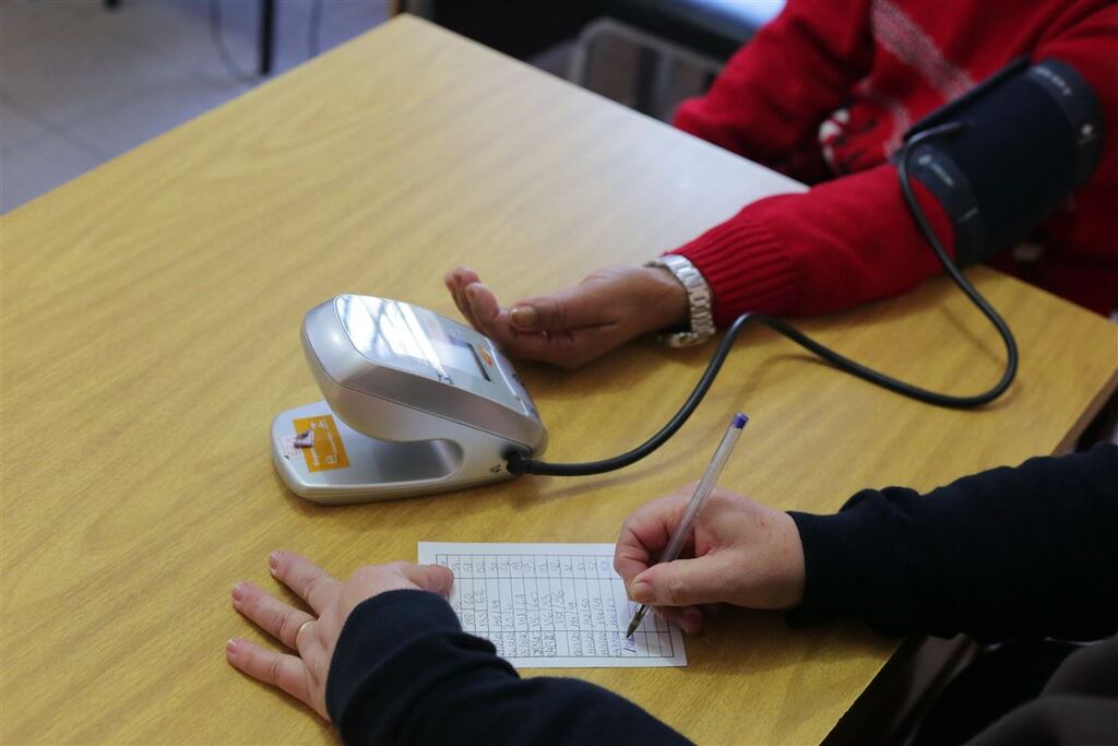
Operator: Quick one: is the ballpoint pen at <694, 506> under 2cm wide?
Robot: Yes.
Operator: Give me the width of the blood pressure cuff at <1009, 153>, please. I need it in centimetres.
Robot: 15.3
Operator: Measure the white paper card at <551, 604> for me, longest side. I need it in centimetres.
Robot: 16.9
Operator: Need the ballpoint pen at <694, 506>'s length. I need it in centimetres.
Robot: 15.0
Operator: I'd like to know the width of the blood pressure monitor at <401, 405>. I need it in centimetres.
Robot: 12.0
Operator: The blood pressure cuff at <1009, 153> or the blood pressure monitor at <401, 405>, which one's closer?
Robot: blood pressure monitor
